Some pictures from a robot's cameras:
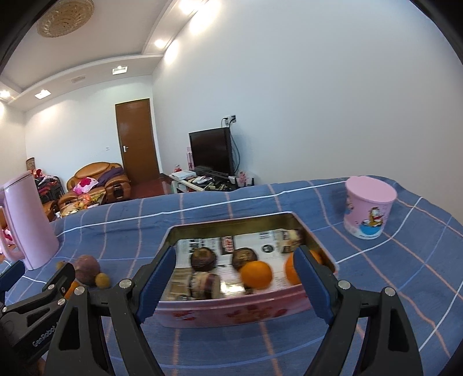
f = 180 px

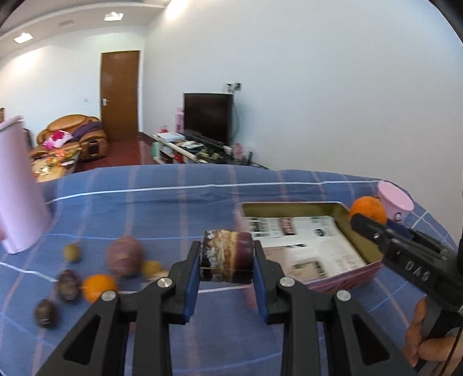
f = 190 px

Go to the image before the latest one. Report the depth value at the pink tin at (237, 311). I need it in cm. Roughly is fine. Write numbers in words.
fourteen centimetres

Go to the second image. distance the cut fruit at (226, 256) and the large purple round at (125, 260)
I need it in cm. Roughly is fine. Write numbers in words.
fourteen centimetres

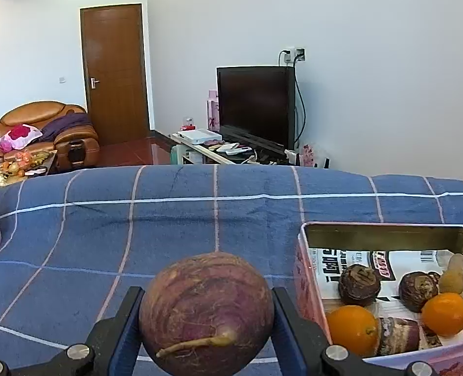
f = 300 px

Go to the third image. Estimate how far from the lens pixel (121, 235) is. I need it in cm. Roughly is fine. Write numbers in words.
thirty centimetres

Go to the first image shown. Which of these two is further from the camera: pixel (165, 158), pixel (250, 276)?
pixel (165, 158)

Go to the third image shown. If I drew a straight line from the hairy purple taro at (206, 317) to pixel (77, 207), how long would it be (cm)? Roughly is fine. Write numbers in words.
twenty-nine centimetres

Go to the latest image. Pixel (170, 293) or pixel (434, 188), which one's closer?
pixel (170, 293)

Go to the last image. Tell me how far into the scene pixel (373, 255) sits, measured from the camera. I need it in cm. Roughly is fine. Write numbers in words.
twenty-seven centimetres

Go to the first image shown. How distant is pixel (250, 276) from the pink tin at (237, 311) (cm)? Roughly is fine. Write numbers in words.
five centimetres

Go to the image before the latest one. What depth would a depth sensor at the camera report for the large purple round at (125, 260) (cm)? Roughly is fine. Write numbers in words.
seventeen centimetres

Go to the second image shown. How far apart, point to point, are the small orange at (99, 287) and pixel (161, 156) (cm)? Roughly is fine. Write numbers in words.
two hundred twenty-seven centimetres

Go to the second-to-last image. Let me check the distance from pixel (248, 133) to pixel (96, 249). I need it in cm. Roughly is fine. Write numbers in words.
one hundred forty-nine centimetres

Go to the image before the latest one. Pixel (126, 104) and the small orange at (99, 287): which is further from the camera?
pixel (126, 104)

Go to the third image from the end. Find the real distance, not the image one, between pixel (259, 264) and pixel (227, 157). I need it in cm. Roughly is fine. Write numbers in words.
one hundred forty-five centimetres

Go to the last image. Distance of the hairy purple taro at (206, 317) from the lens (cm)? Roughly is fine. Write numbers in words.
eight centimetres

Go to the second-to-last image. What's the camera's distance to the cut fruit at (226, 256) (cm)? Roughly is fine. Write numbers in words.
ten centimetres

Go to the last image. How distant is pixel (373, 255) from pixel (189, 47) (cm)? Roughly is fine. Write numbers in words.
two hundred ninety-three centimetres

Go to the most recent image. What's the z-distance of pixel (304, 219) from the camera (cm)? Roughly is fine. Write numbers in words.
thirty centimetres

